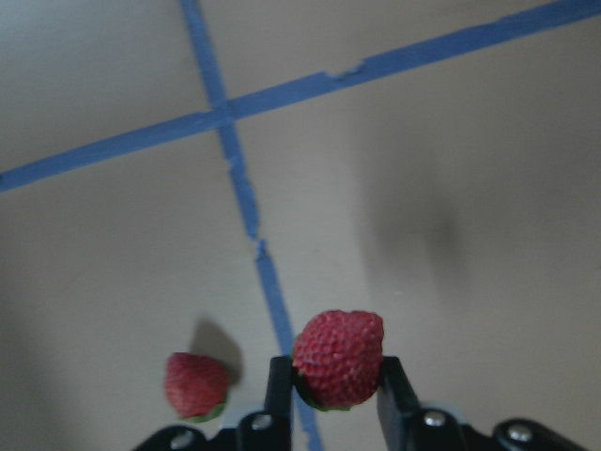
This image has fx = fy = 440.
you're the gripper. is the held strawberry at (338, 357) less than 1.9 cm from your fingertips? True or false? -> False
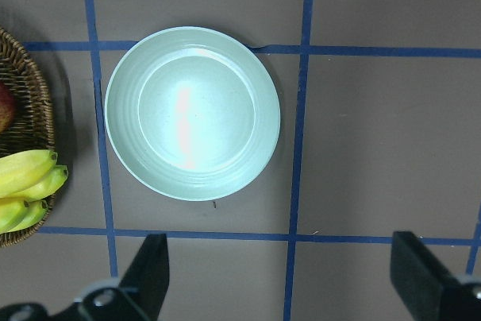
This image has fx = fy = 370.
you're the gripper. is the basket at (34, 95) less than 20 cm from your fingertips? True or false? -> False
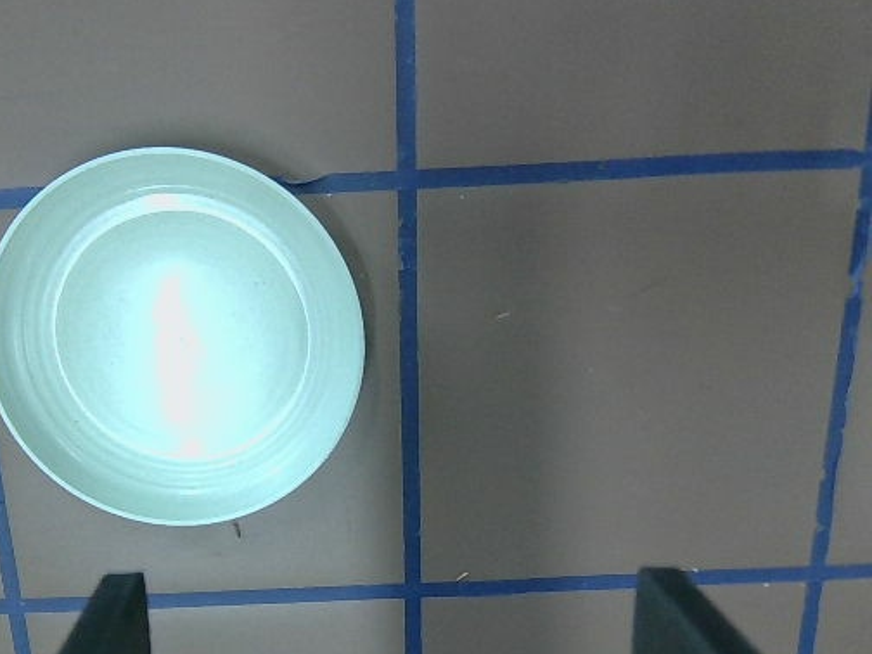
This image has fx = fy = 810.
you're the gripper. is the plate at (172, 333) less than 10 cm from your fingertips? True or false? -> False
